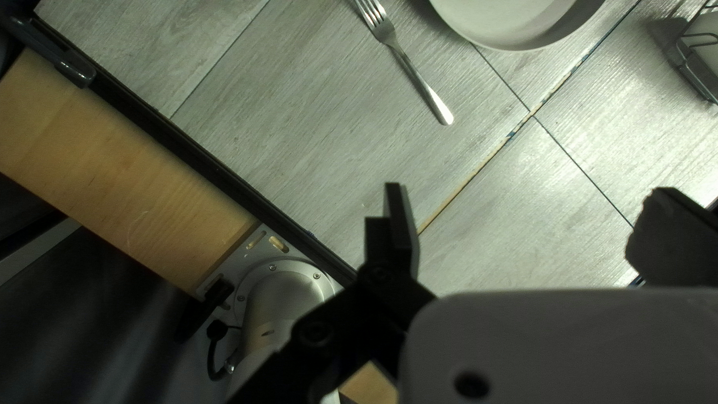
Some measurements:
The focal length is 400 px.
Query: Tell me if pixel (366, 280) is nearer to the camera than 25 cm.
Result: Yep
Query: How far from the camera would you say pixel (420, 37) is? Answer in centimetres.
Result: 45.3 cm
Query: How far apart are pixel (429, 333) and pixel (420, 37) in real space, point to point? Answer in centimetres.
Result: 43.6 cm
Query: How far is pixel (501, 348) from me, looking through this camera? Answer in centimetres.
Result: 7.0 cm
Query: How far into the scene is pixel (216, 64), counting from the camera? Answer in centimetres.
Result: 43.0 cm
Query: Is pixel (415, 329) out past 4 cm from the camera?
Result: Yep
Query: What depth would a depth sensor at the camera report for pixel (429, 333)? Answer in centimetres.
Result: 7.4 cm
